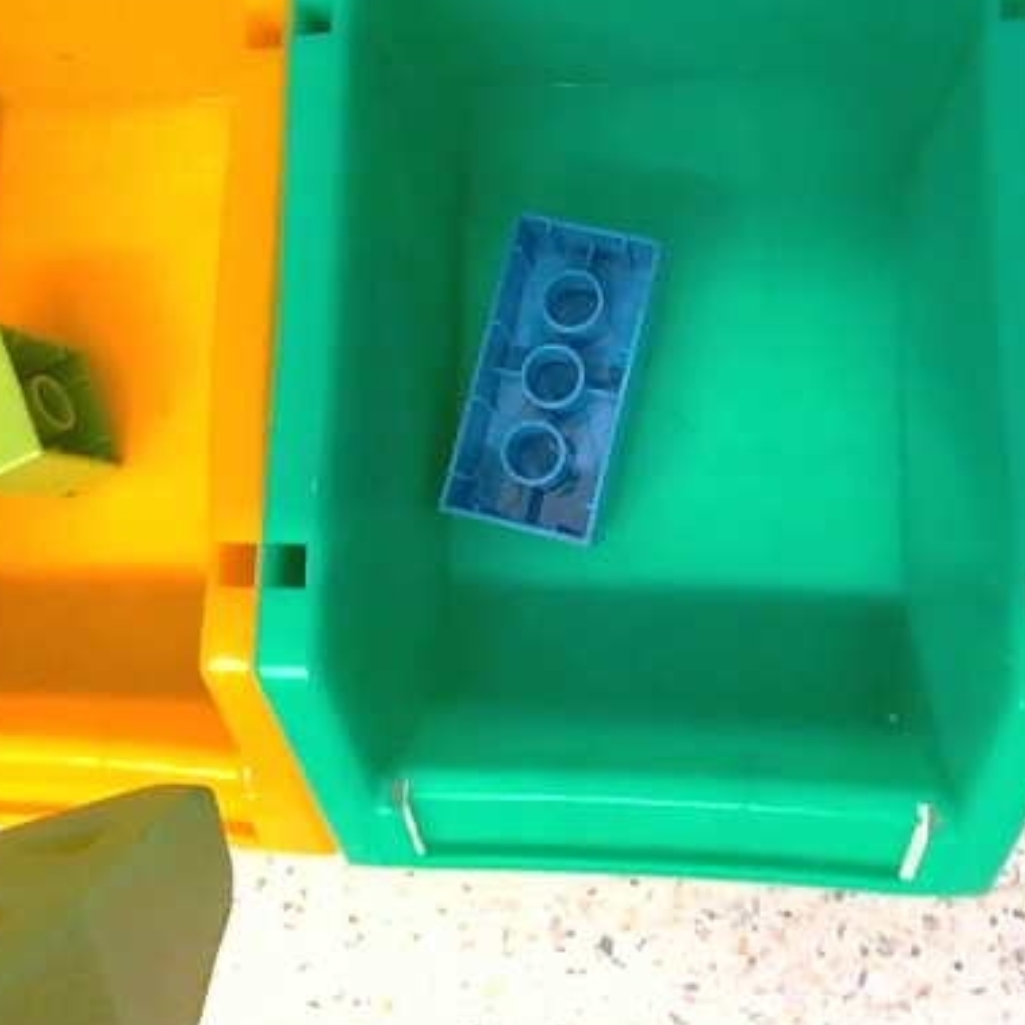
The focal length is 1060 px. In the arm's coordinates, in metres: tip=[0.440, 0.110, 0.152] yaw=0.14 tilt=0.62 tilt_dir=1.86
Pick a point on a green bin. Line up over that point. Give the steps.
Green bin: at (745, 39)
Where the gripper would land: (686, 716)
Gap right in the picture ~ 0.014 m
Gap up in the picture ~ 0.141 m
Picture right, in the arm's axes = (cos(yaw), sin(yaw)) = (cos(0.14), sin(0.14)) = (0.990, 0.140)
Picture up, in the arm's axes = (-sin(yaw), cos(yaw)) = (-0.140, 0.990)
Move = gap right * picture right + gap up * picture up = 0.014 * (0.990, 0.140) + 0.141 * (-0.140, 0.990) = (-0.006, 0.142) m
New position = tip + move = (0.440, 0.110) + (-0.006, 0.142) = (0.434, 0.252) m
Length of the move = sqrt((-0.006)**2 + 0.142**2) = 0.142 m
Lined up to begin with (within 0.02 m)? 0.142 >= 0.02, so no
